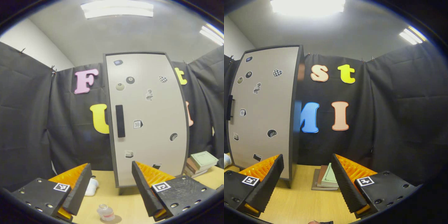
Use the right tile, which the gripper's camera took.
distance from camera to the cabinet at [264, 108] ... 0.368 metres
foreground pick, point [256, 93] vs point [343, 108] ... point [256, 93]
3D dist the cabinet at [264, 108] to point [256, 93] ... 0.100 metres
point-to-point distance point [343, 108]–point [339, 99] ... 0.105 metres
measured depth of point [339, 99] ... 0.952 metres
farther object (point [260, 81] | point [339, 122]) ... point [339, 122]
